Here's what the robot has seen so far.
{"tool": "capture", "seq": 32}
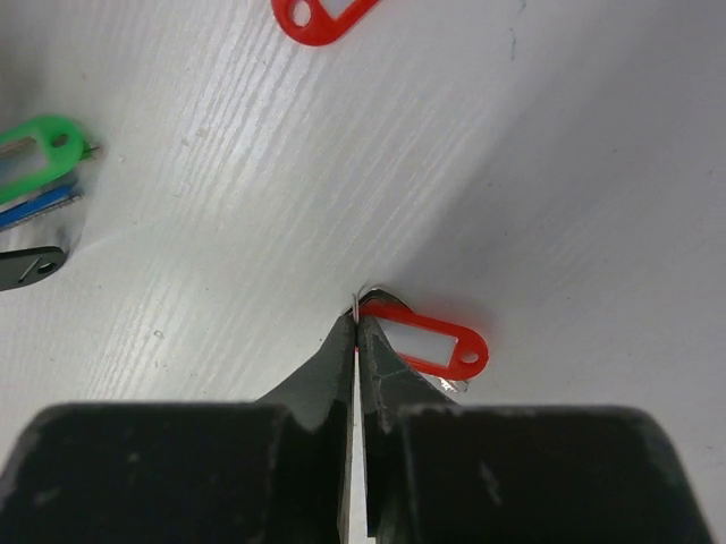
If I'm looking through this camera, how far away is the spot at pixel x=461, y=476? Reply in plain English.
Maybe 3.1 centimeters.

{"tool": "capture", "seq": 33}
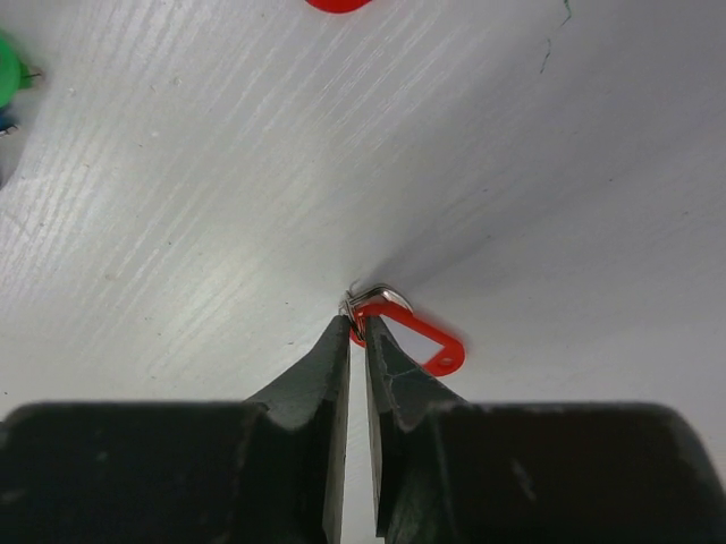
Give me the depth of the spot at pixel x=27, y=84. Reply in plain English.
It's 11.4 centimeters away.

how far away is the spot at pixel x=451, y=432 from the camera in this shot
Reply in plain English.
3.6 centimeters from the camera.

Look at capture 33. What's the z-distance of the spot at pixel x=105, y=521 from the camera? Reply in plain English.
The camera is 2.9 centimeters from the spot at pixel x=105, y=521.

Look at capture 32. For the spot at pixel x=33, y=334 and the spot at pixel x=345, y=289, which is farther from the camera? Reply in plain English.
The spot at pixel x=33, y=334 lies farther out.

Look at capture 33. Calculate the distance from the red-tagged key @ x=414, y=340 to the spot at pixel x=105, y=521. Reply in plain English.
About 14.4 centimeters apart.

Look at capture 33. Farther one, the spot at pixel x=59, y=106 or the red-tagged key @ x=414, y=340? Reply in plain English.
My answer is the red-tagged key @ x=414, y=340.

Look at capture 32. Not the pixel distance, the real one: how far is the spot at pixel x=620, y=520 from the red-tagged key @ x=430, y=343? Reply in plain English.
Straight line: 12.5 centimeters.

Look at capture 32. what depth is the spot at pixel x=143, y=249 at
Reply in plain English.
15.3 centimeters.

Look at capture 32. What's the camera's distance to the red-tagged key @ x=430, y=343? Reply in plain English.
About 15.4 centimeters.

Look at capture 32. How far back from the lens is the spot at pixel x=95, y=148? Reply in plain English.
Approximately 13.7 centimeters.

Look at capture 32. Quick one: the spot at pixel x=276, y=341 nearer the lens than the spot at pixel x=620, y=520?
No

